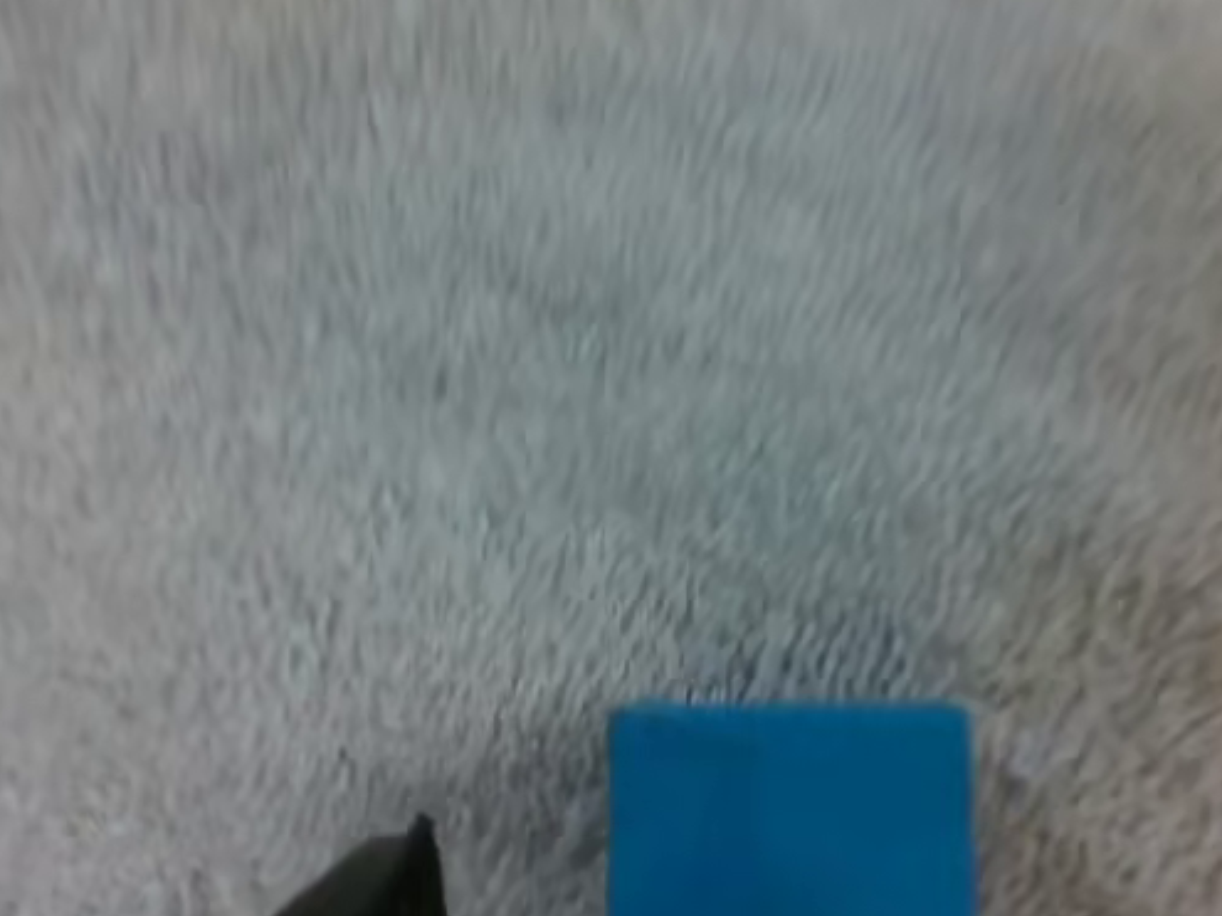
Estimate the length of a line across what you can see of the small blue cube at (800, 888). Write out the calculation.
Actual span: about 3.8 cm
Opposite edges: (610, 888), (973, 888)
Span in pixels = 973 - 610 = 363 px
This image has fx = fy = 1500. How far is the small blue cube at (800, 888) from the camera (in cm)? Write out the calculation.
Depth = focal length * actual span / span in pixels = 1500 * 3.8 / 363 = 15.7 cm
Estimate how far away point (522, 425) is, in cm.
20.4
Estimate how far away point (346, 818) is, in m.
0.20
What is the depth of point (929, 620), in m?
0.20
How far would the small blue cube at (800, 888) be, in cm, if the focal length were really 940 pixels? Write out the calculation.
Depth = focal length * actual span / span in pixels = 940 * 3.8 / 363 = 9.8 cm
